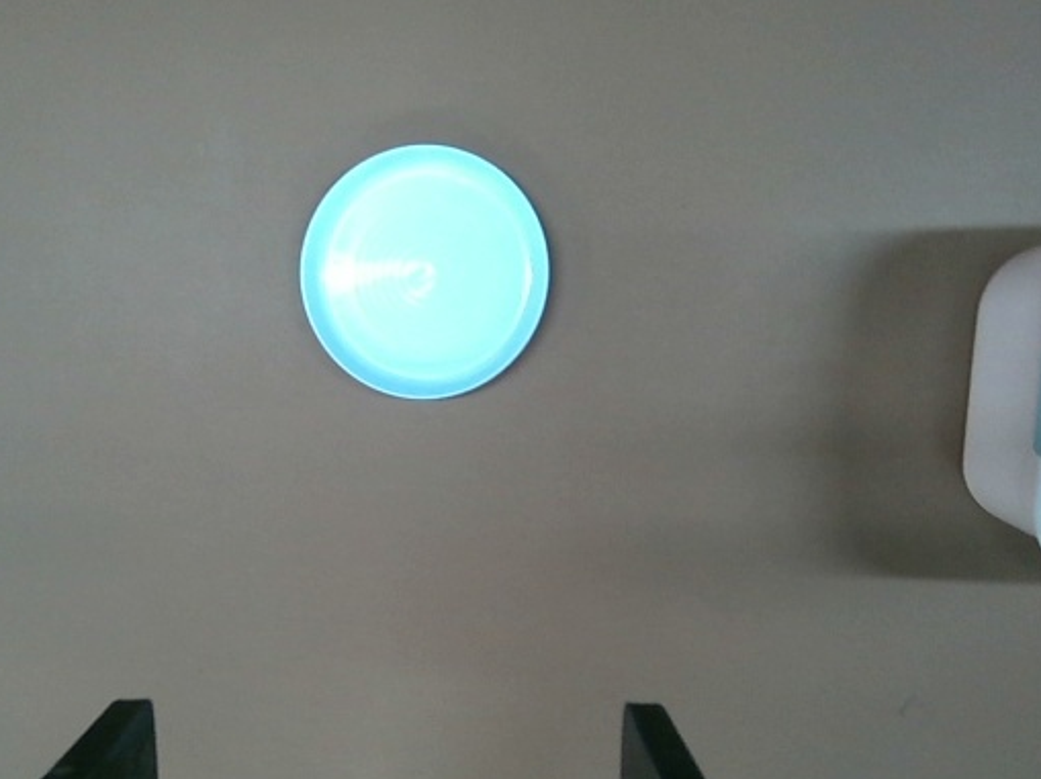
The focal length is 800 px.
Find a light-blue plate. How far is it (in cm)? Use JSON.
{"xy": [426, 275], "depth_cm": 60.1}
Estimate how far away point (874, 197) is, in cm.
56.6
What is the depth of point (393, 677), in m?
0.654
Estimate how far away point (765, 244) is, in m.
0.578
